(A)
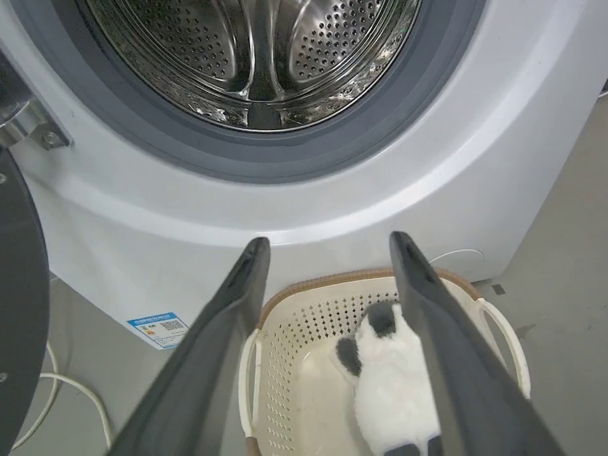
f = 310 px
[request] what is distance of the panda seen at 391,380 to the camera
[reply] 14 inches
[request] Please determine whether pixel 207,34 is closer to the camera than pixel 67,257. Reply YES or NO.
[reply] NO
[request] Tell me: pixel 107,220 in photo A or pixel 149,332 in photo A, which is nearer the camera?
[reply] pixel 107,220 in photo A
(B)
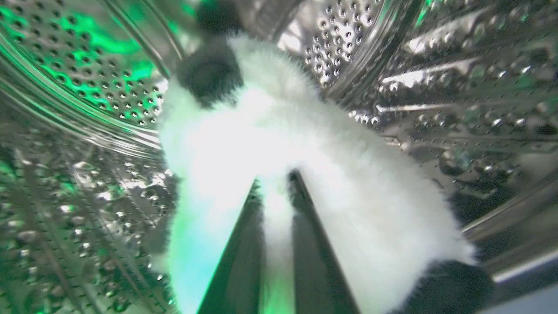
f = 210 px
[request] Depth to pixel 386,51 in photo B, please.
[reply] 12 inches
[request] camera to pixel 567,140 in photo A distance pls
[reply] 12 inches
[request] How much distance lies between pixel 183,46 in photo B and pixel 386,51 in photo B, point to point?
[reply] 11 inches
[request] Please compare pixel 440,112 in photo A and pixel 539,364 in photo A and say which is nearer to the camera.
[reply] pixel 440,112 in photo A
